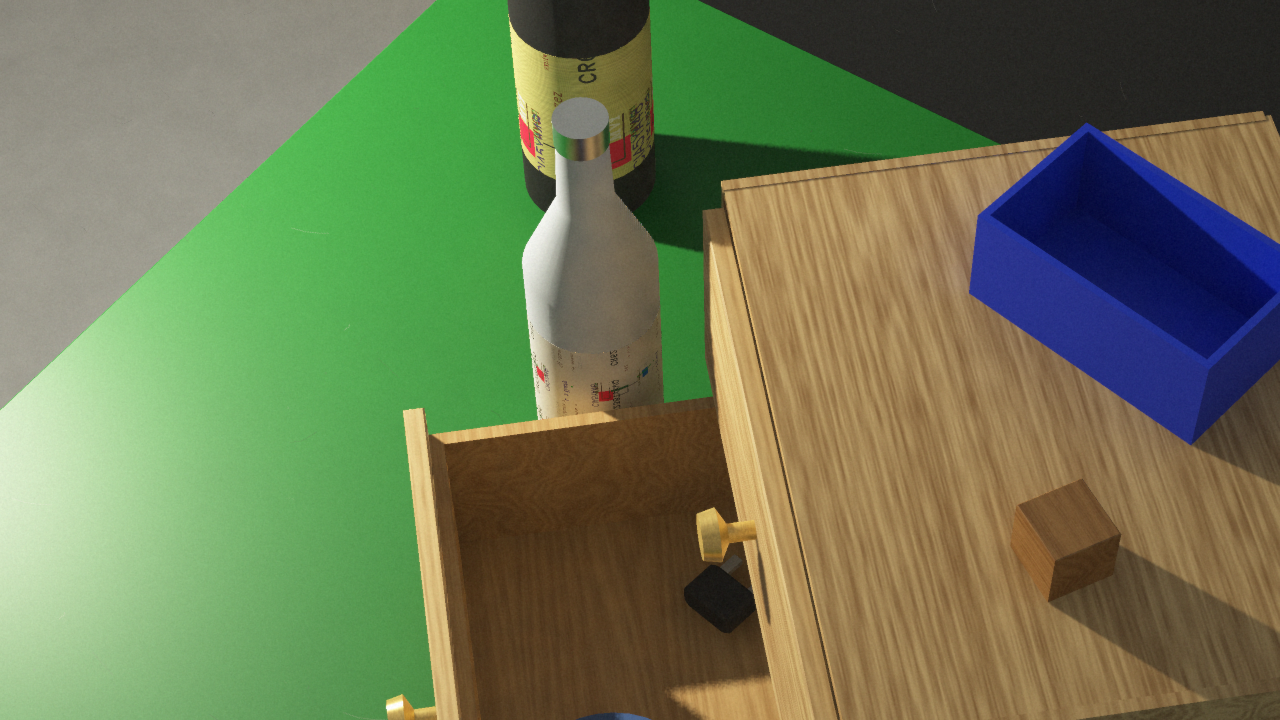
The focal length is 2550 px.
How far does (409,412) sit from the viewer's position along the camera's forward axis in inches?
56.07

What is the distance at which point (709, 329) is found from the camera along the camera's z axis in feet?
4.527

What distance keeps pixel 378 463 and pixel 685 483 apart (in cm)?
19.9

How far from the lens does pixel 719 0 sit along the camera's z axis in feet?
6.878

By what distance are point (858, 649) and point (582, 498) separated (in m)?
0.376

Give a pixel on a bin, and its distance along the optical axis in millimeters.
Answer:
(1141, 266), 1282 millimeters

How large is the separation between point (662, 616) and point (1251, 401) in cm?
40.0

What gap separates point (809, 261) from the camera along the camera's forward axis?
1.294 metres

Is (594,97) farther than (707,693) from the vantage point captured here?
Yes

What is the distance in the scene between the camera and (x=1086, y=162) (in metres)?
1.279

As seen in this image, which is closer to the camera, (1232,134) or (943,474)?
(943,474)

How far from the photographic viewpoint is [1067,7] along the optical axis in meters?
1.855

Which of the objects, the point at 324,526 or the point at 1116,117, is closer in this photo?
the point at 324,526

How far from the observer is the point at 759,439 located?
123.7cm

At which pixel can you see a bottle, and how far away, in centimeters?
[591, 282], 138.8 centimeters

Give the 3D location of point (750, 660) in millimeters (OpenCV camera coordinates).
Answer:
(63, 173, 1463)

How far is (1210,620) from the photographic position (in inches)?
45.53

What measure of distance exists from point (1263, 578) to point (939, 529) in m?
0.149

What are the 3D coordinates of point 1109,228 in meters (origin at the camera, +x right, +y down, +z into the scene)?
(0.239, -0.067, 1.298)
